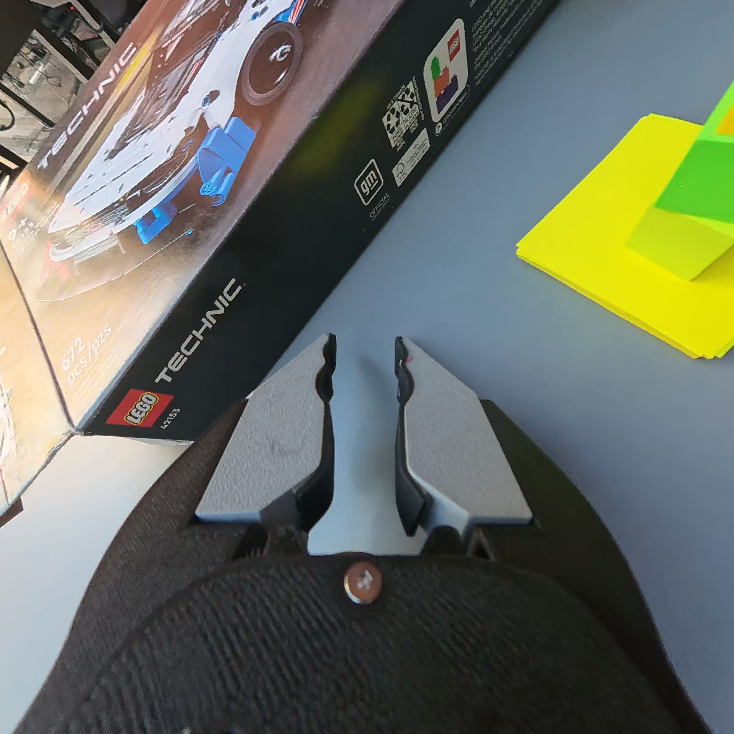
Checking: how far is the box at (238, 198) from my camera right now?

0.129 m.

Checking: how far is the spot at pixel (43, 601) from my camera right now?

0.206 m.

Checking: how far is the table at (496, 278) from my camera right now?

0.149 m.

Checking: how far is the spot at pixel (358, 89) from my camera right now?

0.128 m.

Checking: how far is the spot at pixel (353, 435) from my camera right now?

0.156 m.

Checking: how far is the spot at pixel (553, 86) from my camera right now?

0.166 m.

